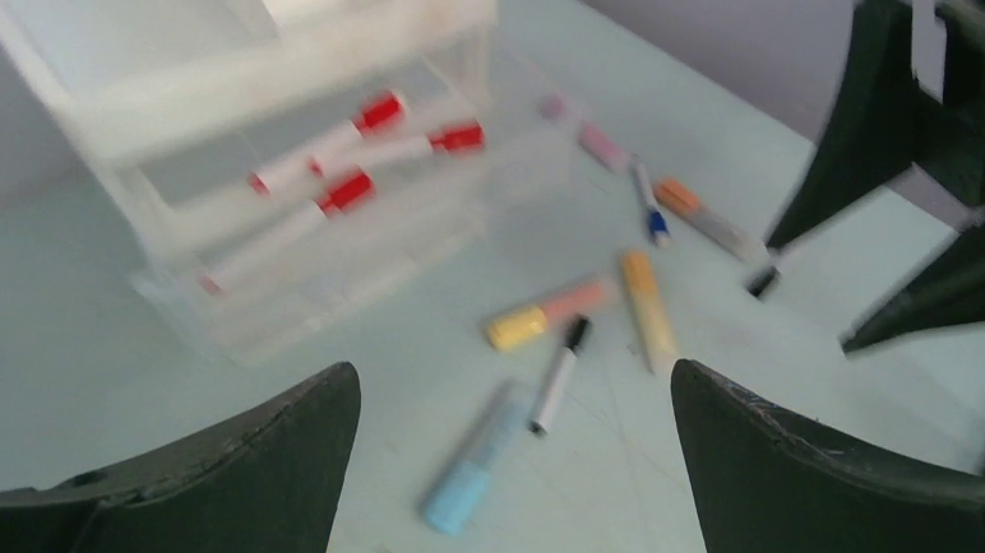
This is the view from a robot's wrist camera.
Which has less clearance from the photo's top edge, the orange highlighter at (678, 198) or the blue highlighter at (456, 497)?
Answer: the orange highlighter
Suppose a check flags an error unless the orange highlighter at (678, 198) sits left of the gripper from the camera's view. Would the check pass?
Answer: no
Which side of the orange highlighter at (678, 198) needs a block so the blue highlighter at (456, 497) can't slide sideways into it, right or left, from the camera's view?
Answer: left
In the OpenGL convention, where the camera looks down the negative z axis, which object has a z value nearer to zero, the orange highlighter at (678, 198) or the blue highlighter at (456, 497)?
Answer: the blue highlighter
